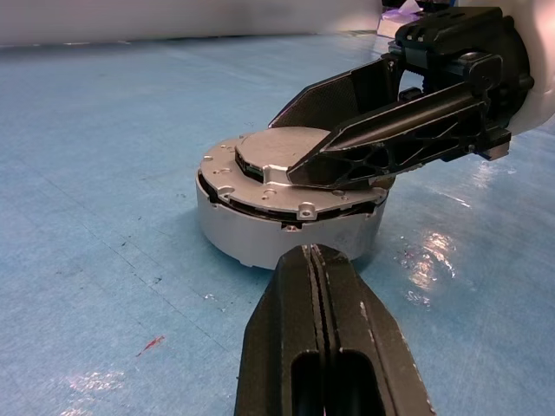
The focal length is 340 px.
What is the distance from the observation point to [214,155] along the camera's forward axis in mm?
163

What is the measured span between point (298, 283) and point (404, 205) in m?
0.16

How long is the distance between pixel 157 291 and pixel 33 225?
7.5cm

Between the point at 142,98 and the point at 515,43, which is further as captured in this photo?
the point at 142,98

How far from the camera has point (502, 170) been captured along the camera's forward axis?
0.923 feet

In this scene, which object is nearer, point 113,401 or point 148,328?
point 113,401

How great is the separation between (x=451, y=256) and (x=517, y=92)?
85mm

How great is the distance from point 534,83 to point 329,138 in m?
0.08

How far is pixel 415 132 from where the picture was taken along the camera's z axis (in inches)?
4.68

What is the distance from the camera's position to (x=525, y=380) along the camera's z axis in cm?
12.5

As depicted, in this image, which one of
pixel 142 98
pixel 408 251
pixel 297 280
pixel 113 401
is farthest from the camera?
pixel 142 98

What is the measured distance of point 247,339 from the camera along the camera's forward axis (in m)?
0.07

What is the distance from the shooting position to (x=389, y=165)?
122mm

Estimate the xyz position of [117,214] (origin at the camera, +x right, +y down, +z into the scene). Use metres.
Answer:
(-0.082, 0.000, 0.173)

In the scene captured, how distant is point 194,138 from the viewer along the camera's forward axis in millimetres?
258

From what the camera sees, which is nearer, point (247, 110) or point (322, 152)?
point (322, 152)

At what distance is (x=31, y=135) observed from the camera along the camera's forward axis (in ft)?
0.74

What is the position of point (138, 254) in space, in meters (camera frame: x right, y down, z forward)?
(-0.063, 0.018, 0.153)

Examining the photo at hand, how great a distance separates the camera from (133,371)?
11.1 centimetres

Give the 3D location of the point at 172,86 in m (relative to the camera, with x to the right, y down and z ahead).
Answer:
(-0.111, -0.135, 0.356)

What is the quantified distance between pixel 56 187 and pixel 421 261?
19.8 centimetres

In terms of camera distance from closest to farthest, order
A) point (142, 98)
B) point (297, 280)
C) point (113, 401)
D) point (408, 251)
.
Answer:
point (297, 280) < point (113, 401) < point (408, 251) < point (142, 98)

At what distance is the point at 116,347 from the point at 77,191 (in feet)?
0.34
